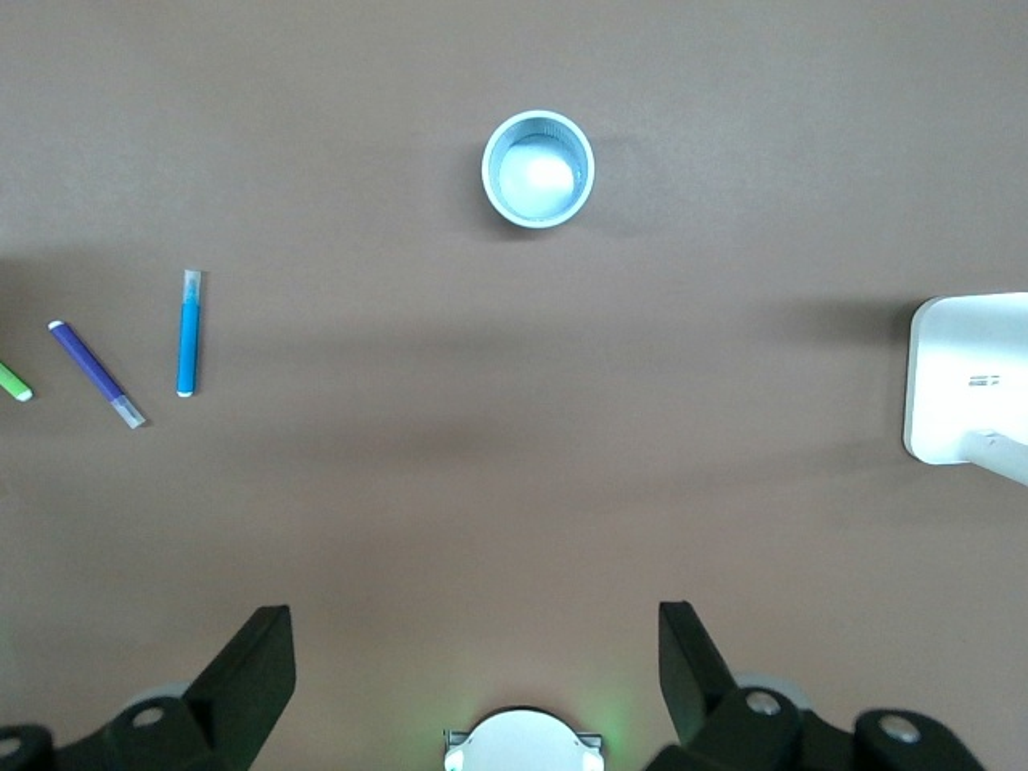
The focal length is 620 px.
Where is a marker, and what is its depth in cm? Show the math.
Location: (66, 336)
Edge pixels: (54, 322), (139, 424)
Size in the image = √((139 − 54)² + (424 − 322)²) = 133 px
Physical size ≈ 13.1 cm
Depth = focal length × physical size ÷ size in the image = 620 × 13.1 ÷ 133 = 61.1 cm
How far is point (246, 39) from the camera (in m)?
0.567
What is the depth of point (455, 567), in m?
0.688
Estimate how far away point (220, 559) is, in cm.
69.8
